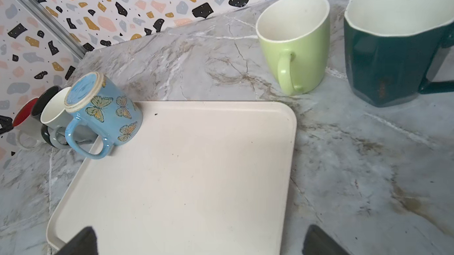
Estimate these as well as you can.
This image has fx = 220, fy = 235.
Q1. If the arm carries something sideways from the dark teal mug @ column 402, row 42 to the blue butterfly mug @ column 103, row 110, which direction does it move across the picture, right or left?
A1. left

Q2. To stack the dark teal mug @ column 402, row 42 on top of the blue butterfly mug @ column 103, row 110, which way across the picture must the dark teal mug @ column 402, row 42 be moved, right or left?
A2. left

Q3. Which direction should the blue butterfly mug @ column 103, row 110 be pushed, away from the camera or toward the camera, so it ends up the same distance from the lens as the dark teal mug @ column 402, row 42?
A3. toward the camera

Q4. Would the dark teal mug @ column 402, row 42 take up more of the picture if it were relocated to the blue butterfly mug @ column 103, row 110's position?
A4. no

